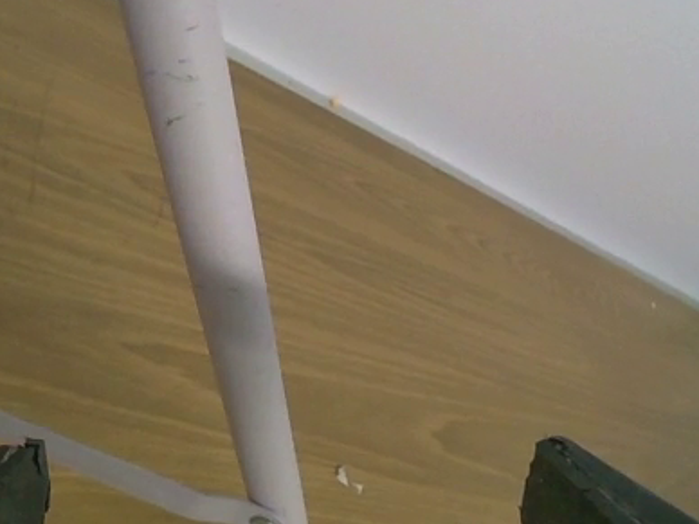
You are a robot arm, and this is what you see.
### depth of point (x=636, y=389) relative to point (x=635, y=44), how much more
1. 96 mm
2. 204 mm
1

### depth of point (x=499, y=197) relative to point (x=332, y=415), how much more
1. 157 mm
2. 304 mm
2

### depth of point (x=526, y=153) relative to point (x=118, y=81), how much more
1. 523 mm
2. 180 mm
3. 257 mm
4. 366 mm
3

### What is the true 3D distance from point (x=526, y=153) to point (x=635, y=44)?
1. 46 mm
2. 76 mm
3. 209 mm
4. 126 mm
4

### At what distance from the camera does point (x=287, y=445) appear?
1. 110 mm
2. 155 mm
2

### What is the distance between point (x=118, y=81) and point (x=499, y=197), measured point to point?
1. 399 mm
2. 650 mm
1

